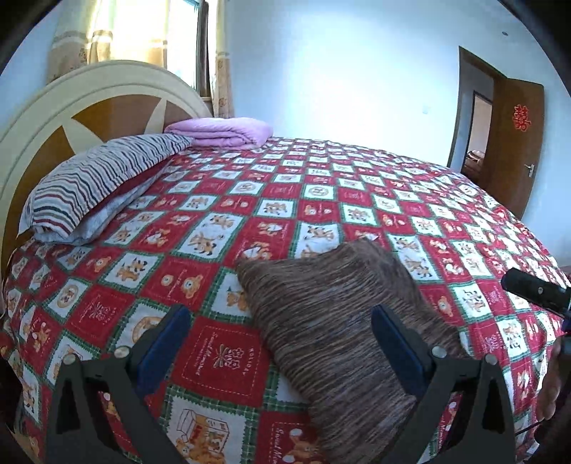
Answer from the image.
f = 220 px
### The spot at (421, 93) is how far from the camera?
150.8 centimeters

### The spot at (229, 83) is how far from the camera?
138.8 centimeters

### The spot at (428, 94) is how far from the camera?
149.0 centimeters

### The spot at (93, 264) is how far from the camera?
28.2 centimeters

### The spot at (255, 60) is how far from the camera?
154.2 centimeters

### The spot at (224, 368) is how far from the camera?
18.8 centimeters

